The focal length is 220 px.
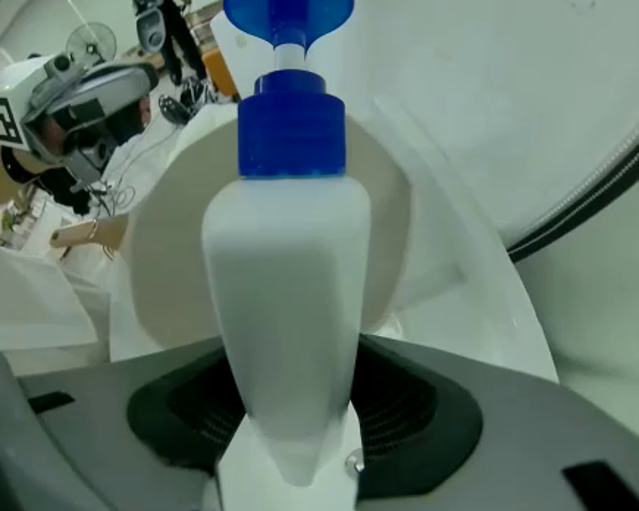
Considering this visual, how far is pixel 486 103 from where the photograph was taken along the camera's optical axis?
5.50 inches

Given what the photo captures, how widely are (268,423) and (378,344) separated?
55 millimetres

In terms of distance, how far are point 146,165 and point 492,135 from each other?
228.8 centimetres

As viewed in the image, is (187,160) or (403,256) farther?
(187,160)

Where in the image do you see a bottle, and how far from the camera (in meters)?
(275, 285), 0.051 meters

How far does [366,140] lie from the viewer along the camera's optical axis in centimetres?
21.0

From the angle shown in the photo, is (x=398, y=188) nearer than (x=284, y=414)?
No

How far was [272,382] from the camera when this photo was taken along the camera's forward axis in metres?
0.067

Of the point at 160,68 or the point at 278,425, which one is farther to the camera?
the point at 160,68

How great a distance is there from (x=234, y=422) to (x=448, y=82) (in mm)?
309

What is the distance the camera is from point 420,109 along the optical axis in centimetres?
24.0

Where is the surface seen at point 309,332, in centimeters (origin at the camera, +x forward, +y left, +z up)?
(5.9, 0.3, -2.1)

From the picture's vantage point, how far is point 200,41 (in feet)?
6.667

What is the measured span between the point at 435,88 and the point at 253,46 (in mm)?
1038

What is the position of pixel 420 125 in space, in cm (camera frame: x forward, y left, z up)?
(25.3, -13.8, 17.0)

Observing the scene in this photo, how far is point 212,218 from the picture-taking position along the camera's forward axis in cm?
4.7

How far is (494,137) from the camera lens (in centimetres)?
15.1

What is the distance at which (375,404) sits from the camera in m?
0.078
